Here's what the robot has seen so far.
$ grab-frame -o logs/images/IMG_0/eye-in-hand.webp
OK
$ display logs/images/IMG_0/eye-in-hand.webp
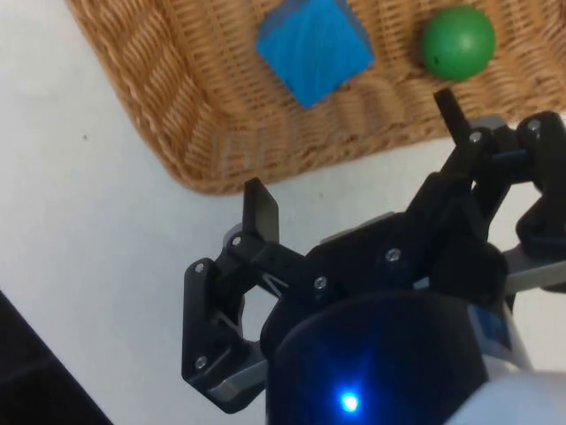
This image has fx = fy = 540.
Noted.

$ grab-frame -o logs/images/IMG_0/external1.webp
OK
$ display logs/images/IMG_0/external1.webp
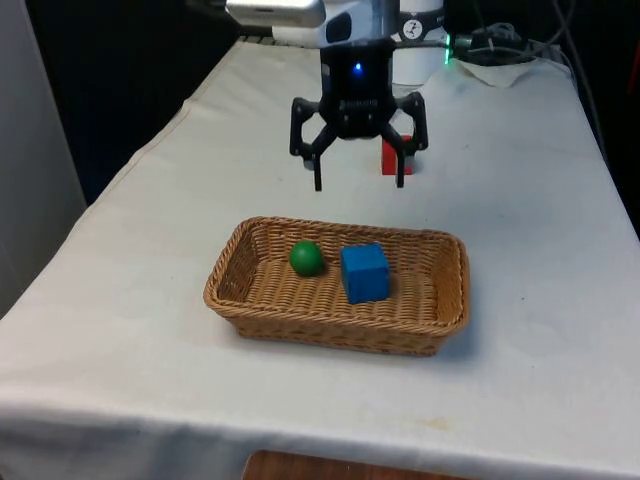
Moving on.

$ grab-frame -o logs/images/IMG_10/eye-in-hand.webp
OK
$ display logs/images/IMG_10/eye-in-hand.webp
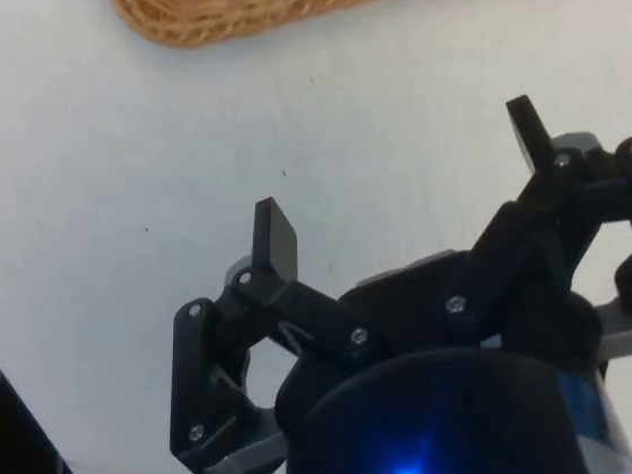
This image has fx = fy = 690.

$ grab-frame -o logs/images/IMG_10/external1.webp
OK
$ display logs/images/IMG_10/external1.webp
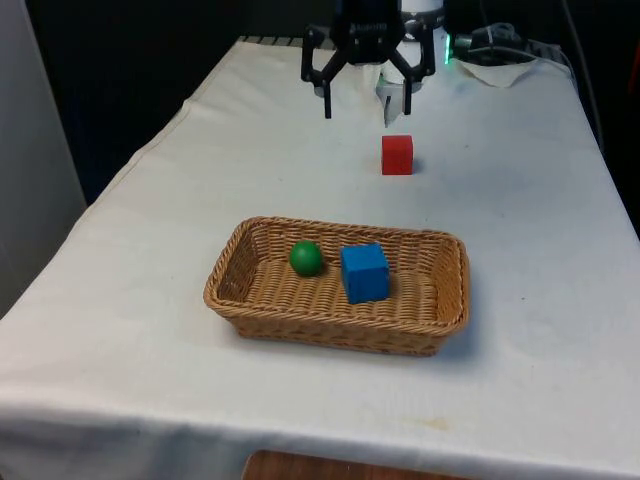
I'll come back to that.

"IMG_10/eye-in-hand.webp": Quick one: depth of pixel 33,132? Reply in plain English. Roughly 47 cm.
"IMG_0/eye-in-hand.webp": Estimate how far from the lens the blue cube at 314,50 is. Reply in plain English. It's about 30 cm away.
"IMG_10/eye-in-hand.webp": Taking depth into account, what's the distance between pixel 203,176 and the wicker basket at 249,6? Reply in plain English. It's about 14 cm.
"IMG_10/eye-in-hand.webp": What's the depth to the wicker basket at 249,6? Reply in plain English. I'd estimate 37 cm.
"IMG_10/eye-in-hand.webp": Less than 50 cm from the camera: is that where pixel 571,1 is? Yes.
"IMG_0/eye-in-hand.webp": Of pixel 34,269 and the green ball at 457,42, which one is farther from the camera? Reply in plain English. My answer is pixel 34,269.
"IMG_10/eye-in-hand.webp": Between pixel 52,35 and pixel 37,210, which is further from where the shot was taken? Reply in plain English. Pixel 37,210, I'd say.
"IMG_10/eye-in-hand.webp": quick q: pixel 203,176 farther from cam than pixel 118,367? No.
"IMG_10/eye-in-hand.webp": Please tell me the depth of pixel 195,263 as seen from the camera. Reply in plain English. Its depth is about 52 cm.
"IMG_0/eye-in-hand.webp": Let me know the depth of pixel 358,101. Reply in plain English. It's 36 cm away.
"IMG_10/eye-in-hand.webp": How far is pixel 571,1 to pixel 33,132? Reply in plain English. Roughly 35 cm.
